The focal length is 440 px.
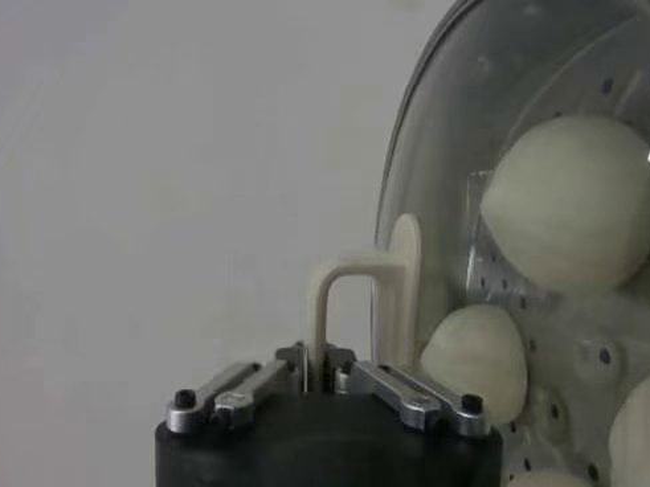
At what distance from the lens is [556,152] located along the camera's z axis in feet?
0.720

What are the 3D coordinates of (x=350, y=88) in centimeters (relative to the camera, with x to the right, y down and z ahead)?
(2.9, -18.4, 51.8)

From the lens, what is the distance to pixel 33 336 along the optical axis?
0.483 meters

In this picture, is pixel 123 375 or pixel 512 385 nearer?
pixel 512 385

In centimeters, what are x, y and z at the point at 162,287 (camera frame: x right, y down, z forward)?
(-19.0, 5.2, 49.7)

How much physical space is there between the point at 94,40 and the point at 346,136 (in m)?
0.313

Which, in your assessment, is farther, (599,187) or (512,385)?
(512,385)

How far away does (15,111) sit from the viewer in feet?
1.578

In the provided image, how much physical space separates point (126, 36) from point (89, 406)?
1.421 ft

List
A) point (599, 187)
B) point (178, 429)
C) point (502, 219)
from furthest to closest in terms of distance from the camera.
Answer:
1. point (502, 219)
2. point (599, 187)
3. point (178, 429)

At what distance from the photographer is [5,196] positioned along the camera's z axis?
1.578 feet

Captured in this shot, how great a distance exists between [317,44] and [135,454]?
20.71 inches

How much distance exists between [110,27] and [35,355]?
39.1cm

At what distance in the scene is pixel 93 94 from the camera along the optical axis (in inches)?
19.22

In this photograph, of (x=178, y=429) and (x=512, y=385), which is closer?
(x=178, y=429)

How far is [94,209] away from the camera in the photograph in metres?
0.489

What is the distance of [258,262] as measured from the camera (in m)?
0.508

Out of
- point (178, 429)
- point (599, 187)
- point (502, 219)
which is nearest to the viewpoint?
point (178, 429)

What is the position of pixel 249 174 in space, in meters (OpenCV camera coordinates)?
(-0.089, -0.081, 0.506)

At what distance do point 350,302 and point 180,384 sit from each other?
0.221 metres

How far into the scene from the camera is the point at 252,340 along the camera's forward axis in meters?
0.507

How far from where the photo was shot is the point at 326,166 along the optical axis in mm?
516

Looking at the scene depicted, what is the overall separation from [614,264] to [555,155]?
5.7 cm
